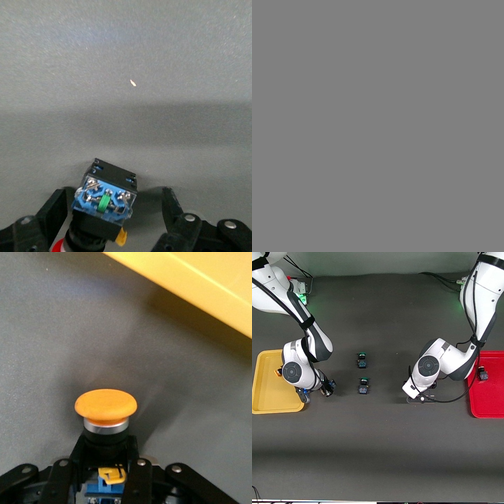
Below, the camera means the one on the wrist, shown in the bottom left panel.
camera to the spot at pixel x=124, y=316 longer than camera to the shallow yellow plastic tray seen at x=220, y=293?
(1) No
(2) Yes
(2) Yes
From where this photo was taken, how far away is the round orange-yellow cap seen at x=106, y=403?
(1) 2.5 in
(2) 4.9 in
(2) 4.9 in
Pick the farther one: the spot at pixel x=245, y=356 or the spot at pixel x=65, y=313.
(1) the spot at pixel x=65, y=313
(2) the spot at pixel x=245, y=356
(2) the spot at pixel x=245, y=356
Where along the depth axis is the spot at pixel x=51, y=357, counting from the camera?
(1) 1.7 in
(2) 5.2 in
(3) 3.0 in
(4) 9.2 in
(2) 5.2 in
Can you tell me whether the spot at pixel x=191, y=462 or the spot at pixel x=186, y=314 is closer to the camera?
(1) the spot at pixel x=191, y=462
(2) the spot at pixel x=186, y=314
(2) the spot at pixel x=186, y=314
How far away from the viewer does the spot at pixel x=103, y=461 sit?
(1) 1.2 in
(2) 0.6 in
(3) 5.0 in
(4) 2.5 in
(3) 5.0 in
